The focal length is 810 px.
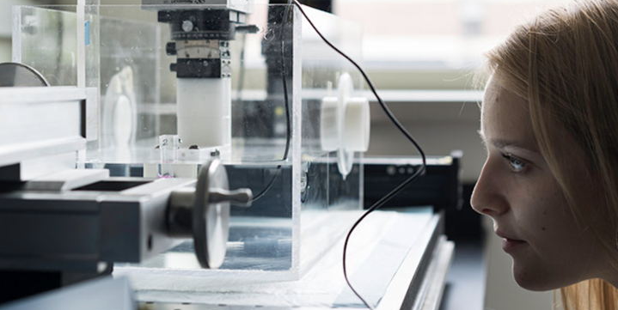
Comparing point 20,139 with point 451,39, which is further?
point 451,39

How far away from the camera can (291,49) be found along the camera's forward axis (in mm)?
914

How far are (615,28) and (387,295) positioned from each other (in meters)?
0.37

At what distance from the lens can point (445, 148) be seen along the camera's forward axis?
2.22 m

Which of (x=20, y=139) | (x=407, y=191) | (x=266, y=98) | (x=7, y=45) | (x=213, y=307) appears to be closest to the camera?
(x=20, y=139)

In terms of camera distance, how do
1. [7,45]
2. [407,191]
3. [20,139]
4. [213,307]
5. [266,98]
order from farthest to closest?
[7,45] > [407,191] > [266,98] > [213,307] > [20,139]

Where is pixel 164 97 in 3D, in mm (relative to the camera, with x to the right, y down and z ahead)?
(-175, -70, 984)

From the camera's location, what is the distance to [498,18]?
2356mm

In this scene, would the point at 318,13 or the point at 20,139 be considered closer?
the point at 20,139

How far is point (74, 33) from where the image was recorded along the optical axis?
1009mm

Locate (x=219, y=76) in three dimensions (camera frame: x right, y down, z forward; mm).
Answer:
(-104, -91, 942)

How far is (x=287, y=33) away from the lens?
35.9 inches

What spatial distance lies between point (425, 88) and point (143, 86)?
1509mm

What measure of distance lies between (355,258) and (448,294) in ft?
1.05

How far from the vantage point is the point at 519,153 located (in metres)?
0.87

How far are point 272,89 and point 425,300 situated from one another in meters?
0.34

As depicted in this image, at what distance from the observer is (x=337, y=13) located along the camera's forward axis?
2429 millimetres

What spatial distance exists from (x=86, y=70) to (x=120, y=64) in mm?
43

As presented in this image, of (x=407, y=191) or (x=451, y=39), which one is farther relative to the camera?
(x=451, y=39)

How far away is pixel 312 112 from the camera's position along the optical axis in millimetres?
1050

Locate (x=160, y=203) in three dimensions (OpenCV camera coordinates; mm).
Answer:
(-103, 34, 567)

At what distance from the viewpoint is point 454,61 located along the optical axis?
239 cm

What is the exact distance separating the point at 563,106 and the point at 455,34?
1.59 metres
